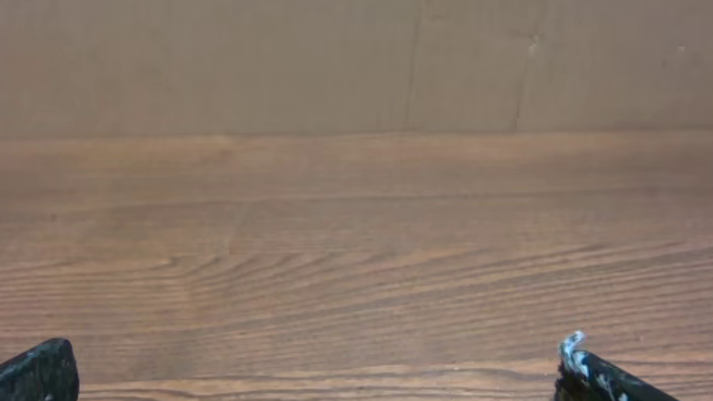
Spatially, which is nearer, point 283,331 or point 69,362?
point 69,362

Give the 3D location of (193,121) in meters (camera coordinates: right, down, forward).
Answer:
(-0.203, -0.098, 0.594)

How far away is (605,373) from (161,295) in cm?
32.9

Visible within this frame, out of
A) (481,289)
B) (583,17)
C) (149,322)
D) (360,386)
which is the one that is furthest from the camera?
(583,17)

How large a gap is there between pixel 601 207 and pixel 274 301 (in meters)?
0.34

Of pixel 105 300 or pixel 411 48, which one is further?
pixel 411 48

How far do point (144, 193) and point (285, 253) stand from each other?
0.575 ft

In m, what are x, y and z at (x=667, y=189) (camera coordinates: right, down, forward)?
(0.329, -0.012, 0.535)

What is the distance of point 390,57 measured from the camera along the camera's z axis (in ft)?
1.94

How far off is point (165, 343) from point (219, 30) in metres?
0.37

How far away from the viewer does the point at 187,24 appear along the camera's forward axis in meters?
0.54

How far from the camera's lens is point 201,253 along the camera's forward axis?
0.40 meters

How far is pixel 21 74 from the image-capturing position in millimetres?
539

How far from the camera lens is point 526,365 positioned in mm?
317

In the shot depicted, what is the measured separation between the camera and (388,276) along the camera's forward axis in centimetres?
38.6

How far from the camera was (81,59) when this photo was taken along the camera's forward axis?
54.1cm

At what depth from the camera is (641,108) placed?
2.197 feet

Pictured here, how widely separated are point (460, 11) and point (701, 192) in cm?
32.5

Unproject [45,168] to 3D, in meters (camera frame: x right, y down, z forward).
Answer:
(-0.341, -0.035, 0.510)

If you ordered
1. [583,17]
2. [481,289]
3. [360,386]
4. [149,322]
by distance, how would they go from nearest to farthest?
[360,386] < [149,322] < [481,289] < [583,17]

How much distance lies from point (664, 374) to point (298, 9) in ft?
1.57

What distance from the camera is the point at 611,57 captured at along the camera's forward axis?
24.80 inches

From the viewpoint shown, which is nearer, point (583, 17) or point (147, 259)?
point (147, 259)
